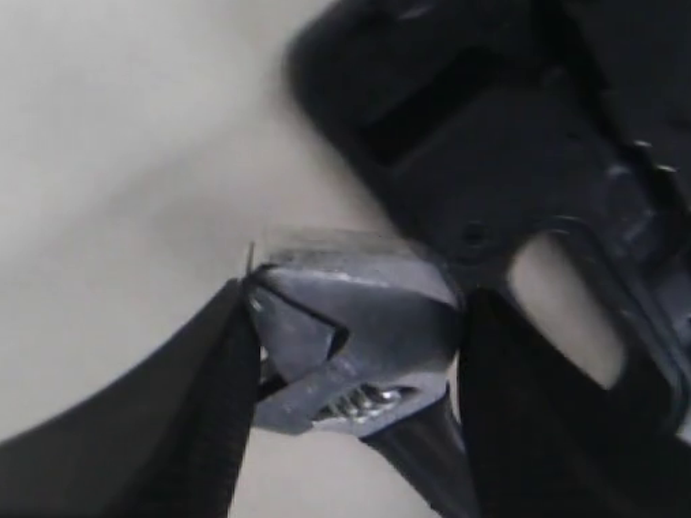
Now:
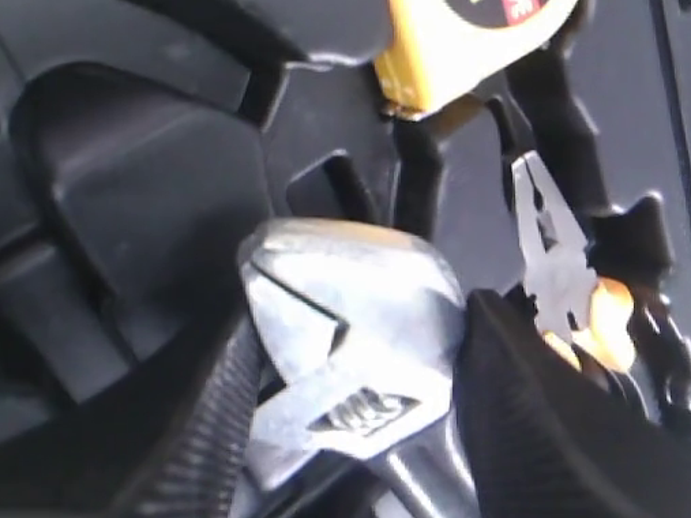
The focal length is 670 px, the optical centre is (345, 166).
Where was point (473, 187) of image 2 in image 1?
out of view
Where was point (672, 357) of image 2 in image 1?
out of view
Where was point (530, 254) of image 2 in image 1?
out of view
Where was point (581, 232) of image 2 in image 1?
out of view
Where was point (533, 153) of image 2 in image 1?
out of view
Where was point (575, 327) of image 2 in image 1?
out of view
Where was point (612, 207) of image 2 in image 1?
out of view
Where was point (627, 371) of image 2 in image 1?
out of view
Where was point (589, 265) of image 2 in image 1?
out of view
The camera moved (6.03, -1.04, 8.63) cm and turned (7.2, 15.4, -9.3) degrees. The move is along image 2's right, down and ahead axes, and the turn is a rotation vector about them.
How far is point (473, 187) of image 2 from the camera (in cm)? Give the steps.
Same point in image 1: out of view, so can't triangulate
Depth by eye ≈ 14.8 cm
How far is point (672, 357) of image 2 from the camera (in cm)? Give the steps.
Same point in image 1: out of view, so can't triangulate
Depth by eye ≈ 20.9 cm
